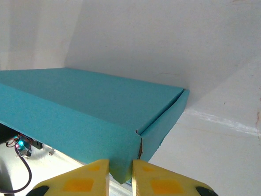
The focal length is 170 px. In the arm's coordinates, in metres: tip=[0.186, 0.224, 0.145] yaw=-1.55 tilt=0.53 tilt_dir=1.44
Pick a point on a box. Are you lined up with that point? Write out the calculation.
Box: at (89, 101)
Going straight down, the gripper lands at: (122, 167)
Offset right in the image: about -0.043 m
Offset up in the image: about 0.021 m
Image right, in the arm's axes = (cos(yaw), sin(yaw)) = (cos(-1.55), sin(-1.55)) = (0.021, -1.000)
Image up, in the arm's axes = (-sin(yaw), cos(yaw)) = (1.000, 0.021)
Move = offset right * image right + offset up * image up = -0.043 * (0.021, -1.000) + 0.021 * (1.000, 0.021) = (0.020, 0.043) m
Goal = tip + move = (0.186, 0.224) + (0.020, 0.043) = (0.206, 0.267) m
Length of the move = sqrt(0.020^2 + 0.043^2) = 0.047 m
Lined up (within 0.02 m)? 0.047 >= 0.02, so no
